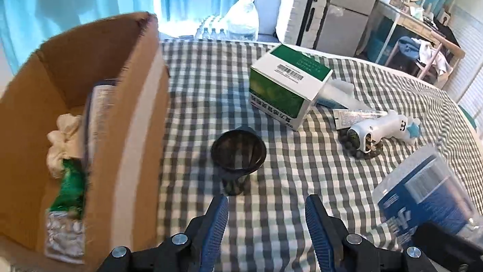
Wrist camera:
- Find the distance between the green-and-white carton near (290, 83) and the camera. (in m)
- 0.249 meters.
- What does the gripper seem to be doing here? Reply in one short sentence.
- It seems to be picking up or sorting assorted items on a table, perhaps to pack them in a box.
- How much jaw opening does the green-and-white carton near (290, 83) require, in m?
- 0.092 meters.
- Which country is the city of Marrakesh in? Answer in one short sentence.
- Marrakesh is in Morocco.
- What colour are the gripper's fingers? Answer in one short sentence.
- The gripper's fingers are dark blue.
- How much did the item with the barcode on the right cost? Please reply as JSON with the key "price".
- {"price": "can't tell from the photo"}
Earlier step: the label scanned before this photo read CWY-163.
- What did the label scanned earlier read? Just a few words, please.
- It read CWY-163.
